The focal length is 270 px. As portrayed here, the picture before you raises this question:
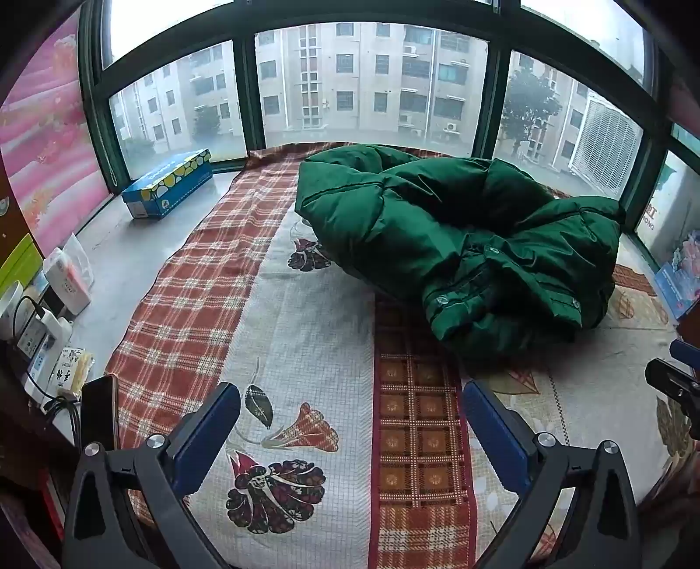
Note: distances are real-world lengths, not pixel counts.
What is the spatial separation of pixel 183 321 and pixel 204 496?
0.758ft

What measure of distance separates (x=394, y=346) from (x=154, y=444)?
10.42 inches

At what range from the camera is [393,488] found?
7.92 inches

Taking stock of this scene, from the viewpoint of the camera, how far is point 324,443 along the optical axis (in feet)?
0.753

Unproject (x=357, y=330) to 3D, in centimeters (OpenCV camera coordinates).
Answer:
(1.1, 2.8, 31.5)

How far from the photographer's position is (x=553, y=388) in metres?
0.253

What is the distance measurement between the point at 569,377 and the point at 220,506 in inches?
16.72

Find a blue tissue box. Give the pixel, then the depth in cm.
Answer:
[169,184], 53.1 cm

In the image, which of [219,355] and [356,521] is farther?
[219,355]

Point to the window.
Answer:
[372,83]

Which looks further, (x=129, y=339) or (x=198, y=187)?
(x=198, y=187)

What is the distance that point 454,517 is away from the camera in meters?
0.176

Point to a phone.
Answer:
[99, 412]

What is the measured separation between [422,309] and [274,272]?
217 mm

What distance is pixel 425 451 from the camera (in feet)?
0.730

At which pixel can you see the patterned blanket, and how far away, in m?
(306, 315), 0.329 m

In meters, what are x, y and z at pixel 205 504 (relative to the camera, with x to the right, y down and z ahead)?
(-0.134, 0.186, 0.179)

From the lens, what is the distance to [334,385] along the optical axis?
0.270 m

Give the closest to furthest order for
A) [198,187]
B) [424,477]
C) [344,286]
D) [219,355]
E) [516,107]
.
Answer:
[424,477] < [219,355] < [344,286] < [516,107] < [198,187]

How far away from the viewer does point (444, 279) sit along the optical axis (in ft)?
0.879

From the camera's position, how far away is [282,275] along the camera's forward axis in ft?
1.232
